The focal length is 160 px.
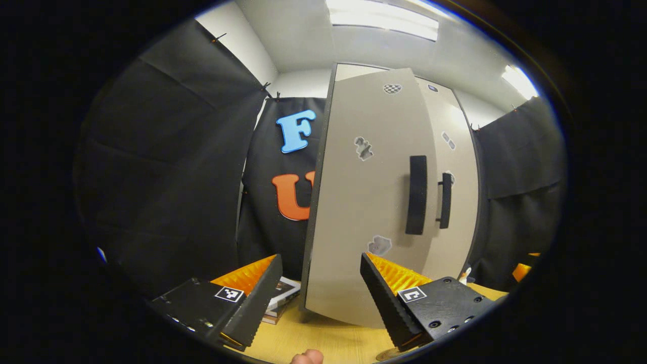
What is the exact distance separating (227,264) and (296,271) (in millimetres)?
373

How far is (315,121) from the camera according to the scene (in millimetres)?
893

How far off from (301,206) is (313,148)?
0.34 m

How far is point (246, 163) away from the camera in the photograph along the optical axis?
83.8cm

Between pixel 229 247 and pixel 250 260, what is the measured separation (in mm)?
155

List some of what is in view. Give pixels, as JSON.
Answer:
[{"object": "handle", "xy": [417, 194]}, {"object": "wooden table", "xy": [323, 338]}, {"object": "cabinet", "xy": [328, 167]}]

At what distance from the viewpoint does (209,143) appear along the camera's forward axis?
1.945ft

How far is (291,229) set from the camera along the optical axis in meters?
0.75

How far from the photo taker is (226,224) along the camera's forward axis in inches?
26.97

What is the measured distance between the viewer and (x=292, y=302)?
1.343ft

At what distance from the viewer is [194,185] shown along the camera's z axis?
52.0cm

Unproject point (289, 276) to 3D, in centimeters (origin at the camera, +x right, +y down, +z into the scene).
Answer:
(-17.0, 53.8, 69.9)

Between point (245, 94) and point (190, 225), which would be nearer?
point (190, 225)

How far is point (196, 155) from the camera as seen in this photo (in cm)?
52.7

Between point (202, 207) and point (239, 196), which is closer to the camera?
point (202, 207)

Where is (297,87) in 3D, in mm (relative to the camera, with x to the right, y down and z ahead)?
(-323, -1438, 1736)

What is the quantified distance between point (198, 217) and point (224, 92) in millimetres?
737
